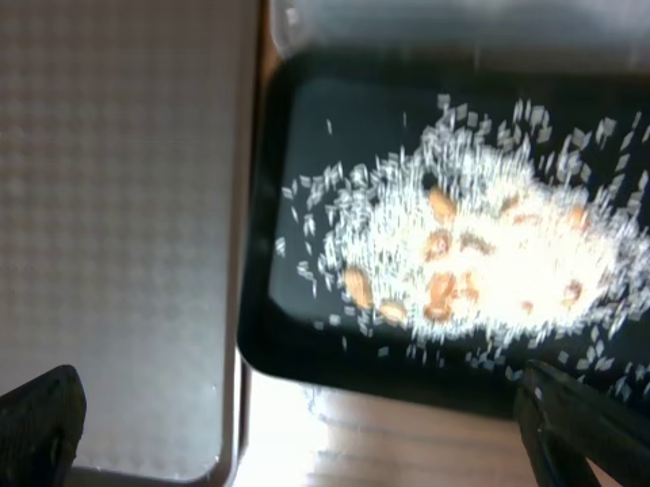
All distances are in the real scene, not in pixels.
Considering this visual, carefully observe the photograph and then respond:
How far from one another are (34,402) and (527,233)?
0.860 feet

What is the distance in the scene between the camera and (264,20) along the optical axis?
0.26 meters

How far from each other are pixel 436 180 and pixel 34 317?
0.963 feet

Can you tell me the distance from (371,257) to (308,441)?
13.8 cm

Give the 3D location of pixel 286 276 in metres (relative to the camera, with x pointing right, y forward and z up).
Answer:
(-0.025, 0.287, -0.022)

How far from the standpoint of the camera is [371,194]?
27.5 cm

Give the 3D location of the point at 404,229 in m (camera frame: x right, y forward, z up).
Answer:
(0.048, 0.276, 0.009)

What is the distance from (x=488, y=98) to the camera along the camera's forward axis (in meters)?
0.26

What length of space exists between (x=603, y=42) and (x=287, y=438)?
30.8 centimetres

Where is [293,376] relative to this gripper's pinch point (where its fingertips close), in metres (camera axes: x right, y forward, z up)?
(-0.012, 0.167, -0.045)

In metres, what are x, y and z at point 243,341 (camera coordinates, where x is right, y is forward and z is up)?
(-0.050, 0.264, -0.059)

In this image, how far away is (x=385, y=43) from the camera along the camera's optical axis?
0.25 metres

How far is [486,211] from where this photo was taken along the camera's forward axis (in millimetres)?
271

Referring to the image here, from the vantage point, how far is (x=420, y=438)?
0.988 ft

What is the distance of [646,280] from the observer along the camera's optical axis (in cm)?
27.4

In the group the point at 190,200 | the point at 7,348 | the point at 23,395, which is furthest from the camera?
the point at 7,348

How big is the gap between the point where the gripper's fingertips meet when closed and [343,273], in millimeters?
189

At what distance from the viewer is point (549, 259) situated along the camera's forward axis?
27.2cm

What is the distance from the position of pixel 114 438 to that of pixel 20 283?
13.3 cm

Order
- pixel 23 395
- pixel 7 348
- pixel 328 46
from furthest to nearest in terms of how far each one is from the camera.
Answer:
pixel 7 348 → pixel 328 46 → pixel 23 395

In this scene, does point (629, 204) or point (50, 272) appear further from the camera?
point (50, 272)

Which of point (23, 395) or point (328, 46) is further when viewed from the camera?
point (328, 46)

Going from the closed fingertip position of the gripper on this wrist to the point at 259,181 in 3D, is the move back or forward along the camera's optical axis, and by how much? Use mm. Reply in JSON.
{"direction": "forward", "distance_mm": 170}

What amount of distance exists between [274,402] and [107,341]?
126mm

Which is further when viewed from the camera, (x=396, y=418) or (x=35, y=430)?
(x=396, y=418)

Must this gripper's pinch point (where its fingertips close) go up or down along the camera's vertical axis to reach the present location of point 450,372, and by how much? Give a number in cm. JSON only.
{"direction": "down", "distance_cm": 4.9}

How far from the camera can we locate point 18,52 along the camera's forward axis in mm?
273
